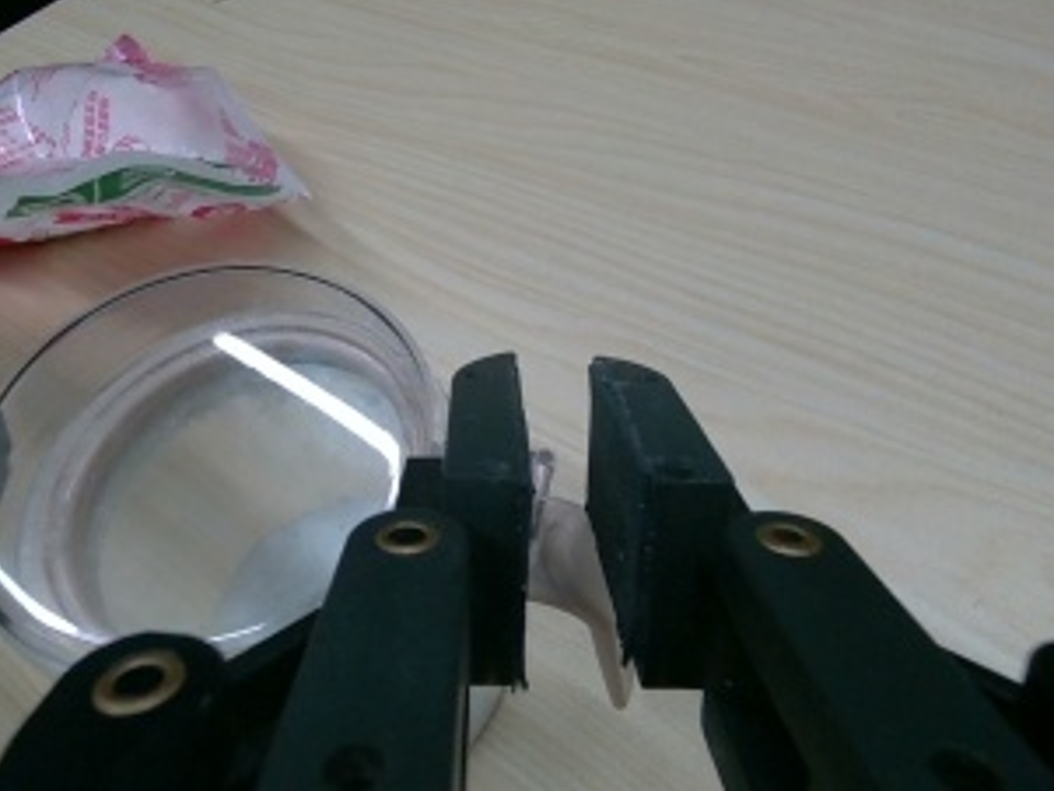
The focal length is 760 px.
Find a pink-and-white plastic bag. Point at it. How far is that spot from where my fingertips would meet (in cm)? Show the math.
Where the fingertips would meet: pixel (549, 414), depth ~ 11.2 cm
Pink-and-white plastic bag: pixel (110, 141), depth ~ 27.6 cm
Forward = object depth - fingertip depth = 27.6 - 11.2 = 16.4 cm
Right of the fingertips ~ -14.7 cm
Down from the fingertips ~ -9.0 cm
Straight-line distance = sqrt(forward**2 + right**2 + down**2) = sqrt(16.4**2 + (-14.7)**2 + (-9.0)**2) = 23.8 cm
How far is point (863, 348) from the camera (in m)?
0.243
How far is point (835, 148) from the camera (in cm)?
30.2
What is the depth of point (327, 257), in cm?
30.0
